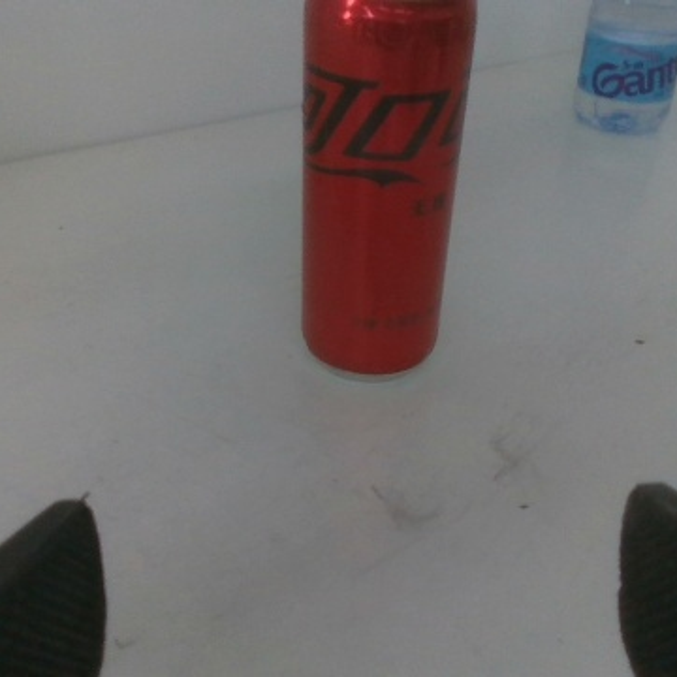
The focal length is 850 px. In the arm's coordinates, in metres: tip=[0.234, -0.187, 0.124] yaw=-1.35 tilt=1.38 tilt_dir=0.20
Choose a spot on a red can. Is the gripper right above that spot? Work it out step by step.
Red can: at (386, 46)
Where the gripper would land: below the image
Offset right in the image ≈ 0.014 m
Offset up in the image ≈ 0.182 m
Image right, in the arm's axes = (cos(yaw), sin(yaw)) = (cos(-1.35), sin(-1.35)) = (0.219, -0.976)
Image up, in the arm's axes = (-sin(yaw), cos(yaw)) = (0.976, 0.219)
Move = offset right * image right + offset up * image up = 0.014 * (0.219, -0.976) + 0.182 * (0.976, 0.219) = (0.181, 0.026) m
Goal = tip + move = (0.234, -0.187) + (0.181, 0.026) = (0.415, -0.161) m
Length of the move = sqrt(0.181^2 + 0.026^2) = 0.183 m
Lined up (within 0.02 m)? 0.183 >= 0.02, so no
